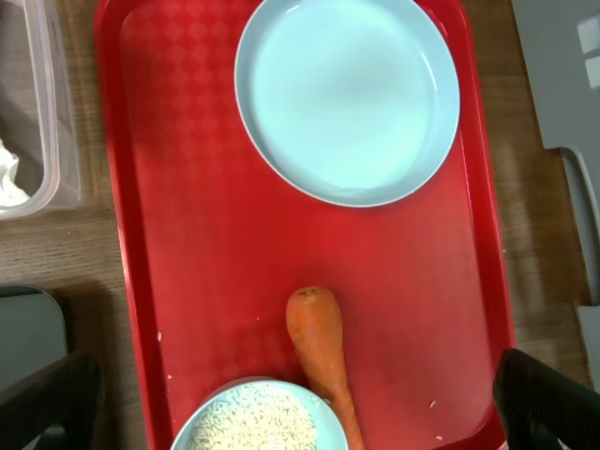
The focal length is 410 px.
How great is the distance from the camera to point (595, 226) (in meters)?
0.358

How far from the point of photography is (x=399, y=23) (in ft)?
1.114

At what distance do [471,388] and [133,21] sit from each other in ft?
1.312

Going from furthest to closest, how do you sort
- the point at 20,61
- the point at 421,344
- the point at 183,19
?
the point at 421,344, the point at 183,19, the point at 20,61

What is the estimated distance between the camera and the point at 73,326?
0.907 ft

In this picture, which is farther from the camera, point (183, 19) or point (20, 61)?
point (183, 19)

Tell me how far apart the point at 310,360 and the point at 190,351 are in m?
0.087

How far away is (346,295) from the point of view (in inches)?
12.77

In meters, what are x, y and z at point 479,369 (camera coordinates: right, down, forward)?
(0.156, 0.126, 0.351)

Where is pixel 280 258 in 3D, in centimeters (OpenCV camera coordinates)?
(-1.5, 2.6, 31.3)

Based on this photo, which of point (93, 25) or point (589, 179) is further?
point (589, 179)

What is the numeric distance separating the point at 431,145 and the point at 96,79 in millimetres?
264

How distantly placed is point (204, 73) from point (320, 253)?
0.537ft

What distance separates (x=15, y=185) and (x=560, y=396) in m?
0.299

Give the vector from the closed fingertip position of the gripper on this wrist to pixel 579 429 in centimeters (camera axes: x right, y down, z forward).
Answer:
(4.8, 0.0, -2.8)

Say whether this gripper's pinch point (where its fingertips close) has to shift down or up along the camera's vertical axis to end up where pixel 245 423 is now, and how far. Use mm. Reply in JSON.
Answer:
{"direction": "down", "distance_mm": 109}

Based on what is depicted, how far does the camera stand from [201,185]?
302 millimetres

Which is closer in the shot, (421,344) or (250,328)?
(250,328)

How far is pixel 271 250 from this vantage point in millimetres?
312

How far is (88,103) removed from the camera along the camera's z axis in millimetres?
285

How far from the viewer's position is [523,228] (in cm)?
37.0

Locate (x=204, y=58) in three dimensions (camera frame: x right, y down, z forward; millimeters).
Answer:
(-72, -126, 307)

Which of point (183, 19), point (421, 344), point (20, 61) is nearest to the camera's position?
point (20, 61)

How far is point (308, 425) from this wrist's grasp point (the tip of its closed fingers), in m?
0.235

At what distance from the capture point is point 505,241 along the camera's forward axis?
36.4cm

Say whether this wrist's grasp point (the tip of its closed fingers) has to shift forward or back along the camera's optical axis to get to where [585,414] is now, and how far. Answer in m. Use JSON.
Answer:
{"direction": "back", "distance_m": 0.029}

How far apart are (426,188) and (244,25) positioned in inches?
7.82
